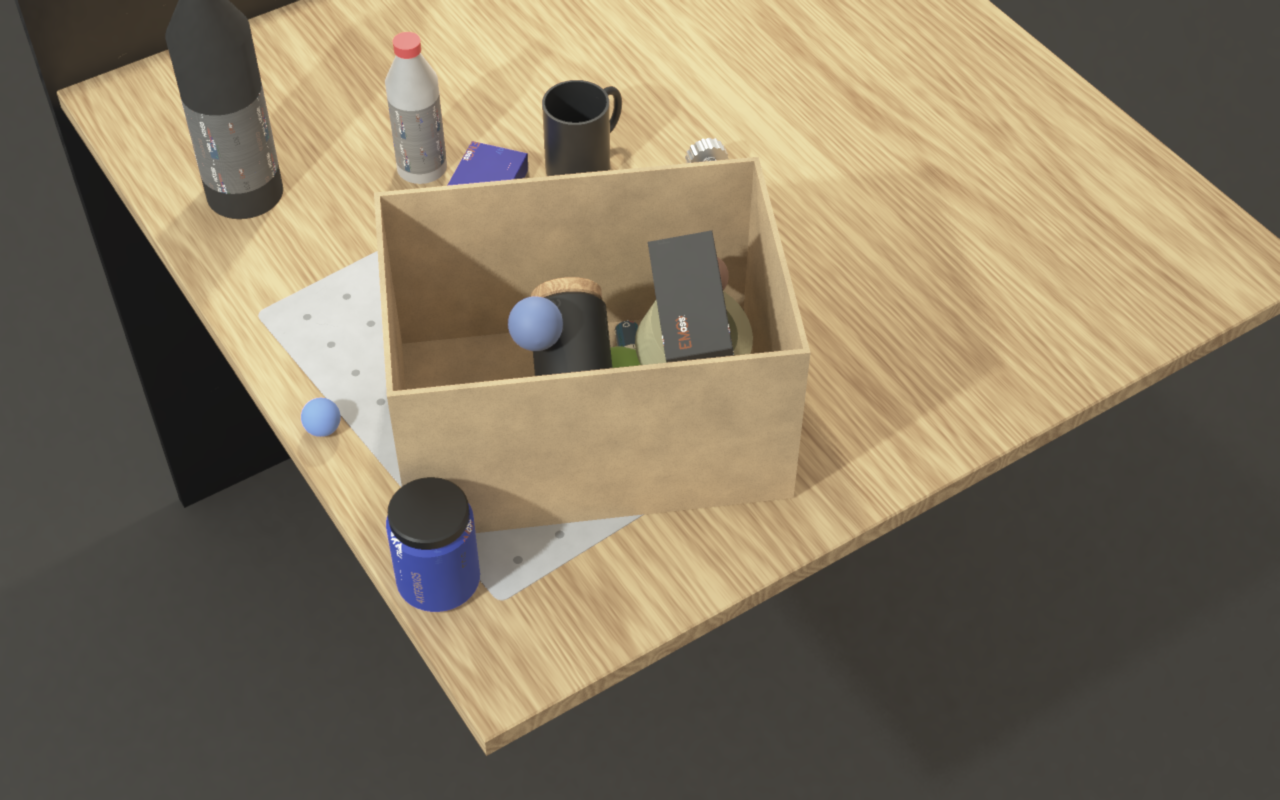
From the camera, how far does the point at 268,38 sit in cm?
222.6

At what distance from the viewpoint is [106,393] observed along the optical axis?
9.719ft

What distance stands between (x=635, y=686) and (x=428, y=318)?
0.920 meters

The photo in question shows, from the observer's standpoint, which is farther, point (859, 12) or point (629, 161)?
point (859, 12)

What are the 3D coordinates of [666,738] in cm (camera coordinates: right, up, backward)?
(3.8, -48.5, -255.7)

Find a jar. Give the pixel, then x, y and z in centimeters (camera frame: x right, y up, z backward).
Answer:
(433, 544), at (-18.6, -13.0, -160.2)

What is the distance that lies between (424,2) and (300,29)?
0.161 m

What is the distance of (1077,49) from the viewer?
3.535 meters

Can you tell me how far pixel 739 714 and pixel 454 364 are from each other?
923 mm

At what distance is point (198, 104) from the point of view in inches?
74.61

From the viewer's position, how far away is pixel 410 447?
1.629m

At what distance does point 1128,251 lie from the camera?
1995mm

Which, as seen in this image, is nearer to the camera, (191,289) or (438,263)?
(438,263)

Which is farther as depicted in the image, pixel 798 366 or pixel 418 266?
pixel 418 266

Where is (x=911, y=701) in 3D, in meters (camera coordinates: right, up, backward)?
(0.395, -0.439, -2.597)

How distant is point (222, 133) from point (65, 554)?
1.078 metres

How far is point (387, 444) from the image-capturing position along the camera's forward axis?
1.815 metres

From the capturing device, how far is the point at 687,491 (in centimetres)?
174.1

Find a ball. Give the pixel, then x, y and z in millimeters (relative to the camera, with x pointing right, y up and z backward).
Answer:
[320, 417], at (-322, -18, -1794)
